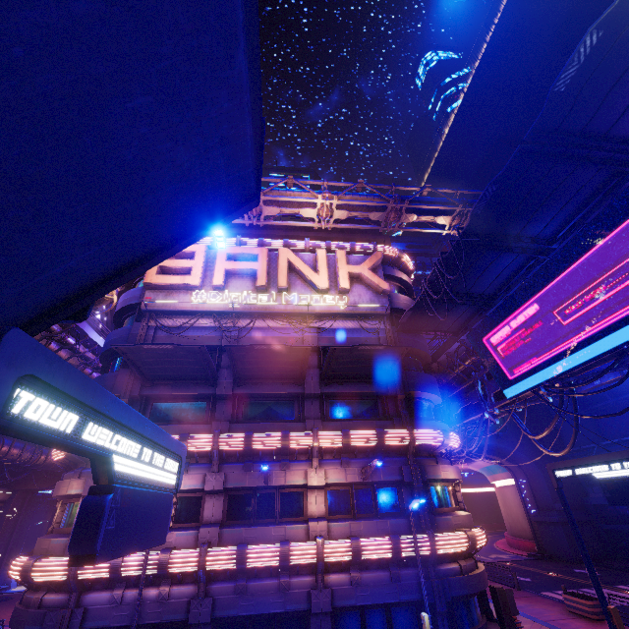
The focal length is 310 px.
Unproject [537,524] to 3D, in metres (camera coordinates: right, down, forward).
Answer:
(27.03, 25.48, 38.19)

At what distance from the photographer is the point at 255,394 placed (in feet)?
59.4

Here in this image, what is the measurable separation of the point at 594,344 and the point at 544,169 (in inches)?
293

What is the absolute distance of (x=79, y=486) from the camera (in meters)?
14.9

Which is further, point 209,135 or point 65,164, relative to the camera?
point 209,135

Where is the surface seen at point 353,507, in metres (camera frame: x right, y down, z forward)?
(1.95, 9.71, 15.80)

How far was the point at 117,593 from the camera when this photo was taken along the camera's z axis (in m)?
13.0

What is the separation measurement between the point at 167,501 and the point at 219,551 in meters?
10.5

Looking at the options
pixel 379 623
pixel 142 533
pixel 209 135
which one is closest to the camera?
pixel 209 135

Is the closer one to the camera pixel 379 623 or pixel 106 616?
pixel 106 616

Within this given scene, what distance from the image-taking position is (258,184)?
562cm

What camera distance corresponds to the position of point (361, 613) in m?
13.9

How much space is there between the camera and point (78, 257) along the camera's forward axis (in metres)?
3.76

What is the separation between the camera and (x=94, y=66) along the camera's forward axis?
110 inches

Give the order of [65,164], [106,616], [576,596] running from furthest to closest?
[576,596] > [106,616] > [65,164]

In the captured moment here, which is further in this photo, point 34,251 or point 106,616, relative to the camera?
point 106,616

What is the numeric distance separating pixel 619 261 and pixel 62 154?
15907 mm

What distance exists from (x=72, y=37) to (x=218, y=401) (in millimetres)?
17318

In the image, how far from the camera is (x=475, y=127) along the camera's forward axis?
66.9 m

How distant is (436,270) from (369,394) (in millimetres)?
8384

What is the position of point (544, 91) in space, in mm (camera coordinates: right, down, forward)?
(43602, -42115, 59500)

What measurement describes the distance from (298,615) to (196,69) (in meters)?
18.7

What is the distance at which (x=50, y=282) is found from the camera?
3697 mm
